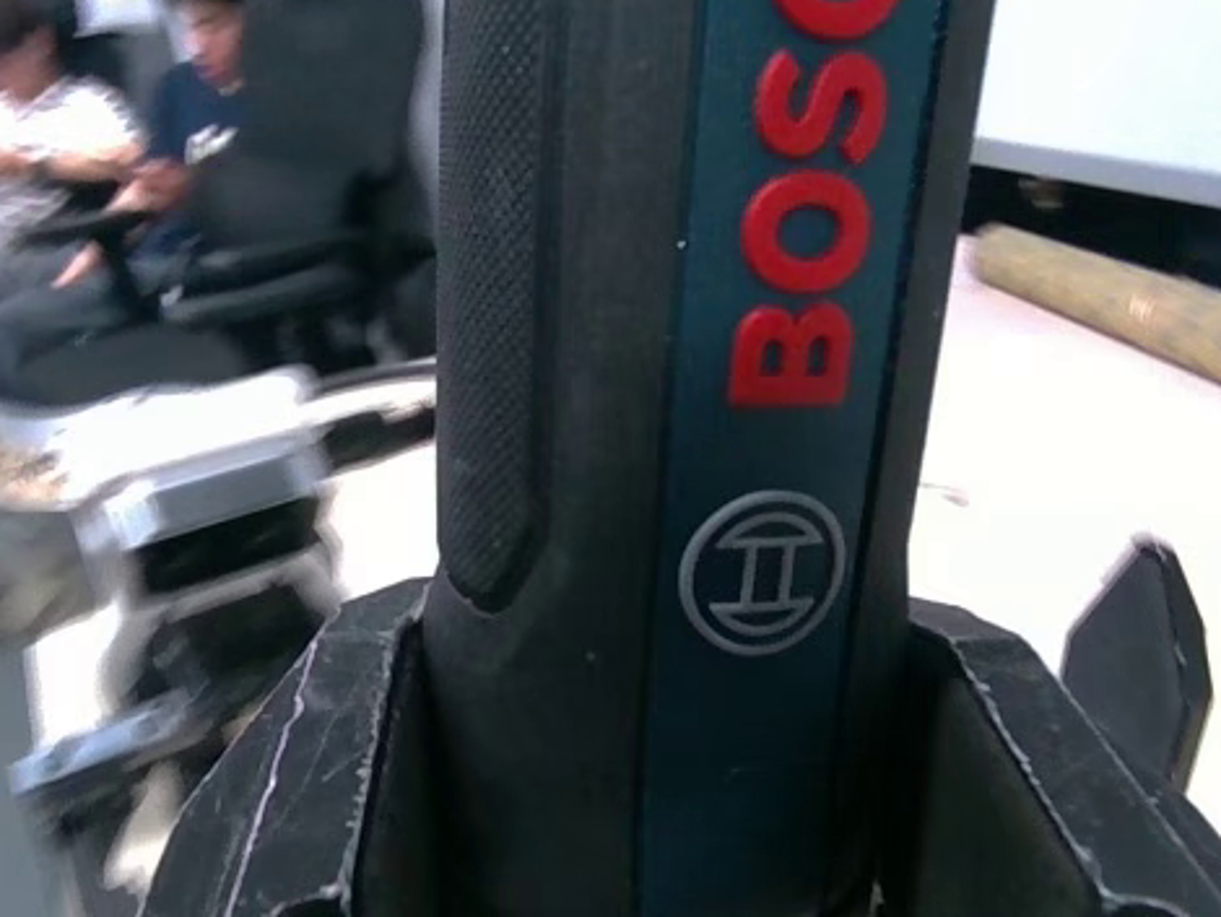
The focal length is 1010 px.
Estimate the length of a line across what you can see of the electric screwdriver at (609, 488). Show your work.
Real size ≈ 3.2 cm
Edges: (439, 483), (912, 499)
Apparent size = √((912 − 439)² + (499 − 483)²) = 473 px
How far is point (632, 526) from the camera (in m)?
0.06
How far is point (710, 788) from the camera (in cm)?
7.0
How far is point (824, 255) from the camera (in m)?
0.06
